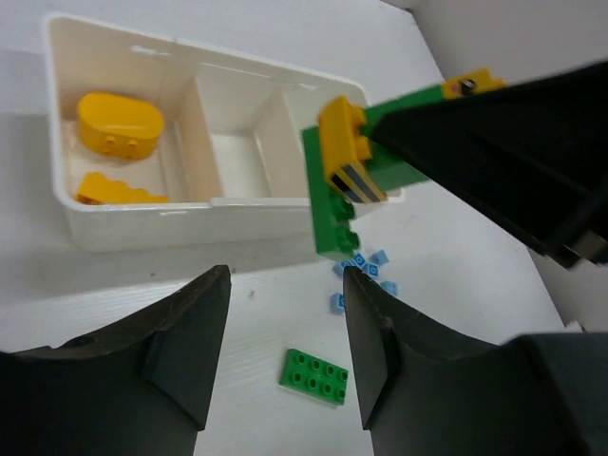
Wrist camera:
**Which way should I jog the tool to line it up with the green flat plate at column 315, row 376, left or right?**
Right.

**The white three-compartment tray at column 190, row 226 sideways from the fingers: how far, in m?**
0.077 m to the left.

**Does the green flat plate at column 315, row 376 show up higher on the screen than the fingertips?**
No.

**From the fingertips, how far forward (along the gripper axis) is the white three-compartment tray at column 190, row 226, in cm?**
9.2 cm.

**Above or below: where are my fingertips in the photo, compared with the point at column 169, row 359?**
Above.

